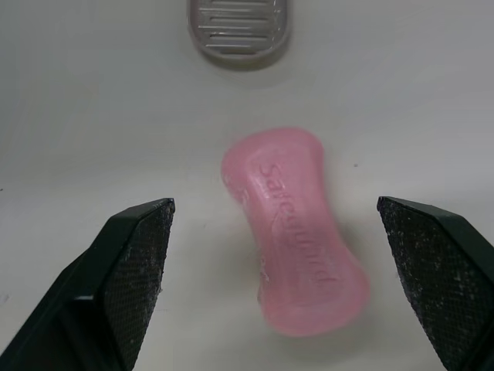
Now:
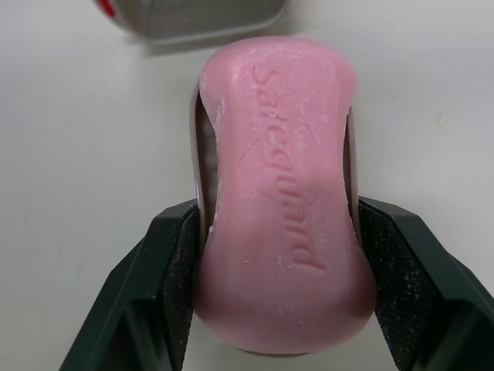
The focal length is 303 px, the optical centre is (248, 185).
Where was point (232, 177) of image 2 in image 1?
moved
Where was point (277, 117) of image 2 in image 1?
moved
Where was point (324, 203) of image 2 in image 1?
moved
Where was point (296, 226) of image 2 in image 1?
moved
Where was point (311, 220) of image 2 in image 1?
moved
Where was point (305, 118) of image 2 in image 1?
moved
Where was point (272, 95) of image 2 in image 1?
moved
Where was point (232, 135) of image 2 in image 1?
moved
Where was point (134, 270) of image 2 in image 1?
on the gripper
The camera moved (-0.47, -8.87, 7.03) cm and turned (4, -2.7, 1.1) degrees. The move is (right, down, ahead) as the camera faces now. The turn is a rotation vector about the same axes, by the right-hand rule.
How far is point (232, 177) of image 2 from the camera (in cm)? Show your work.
Match in image 1: it moved, so can't triangulate
Depth ≈ 8.0 cm
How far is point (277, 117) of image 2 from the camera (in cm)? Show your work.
Match in image 1: it moved, so can't triangulate
Depth ≈ 8.2 cm
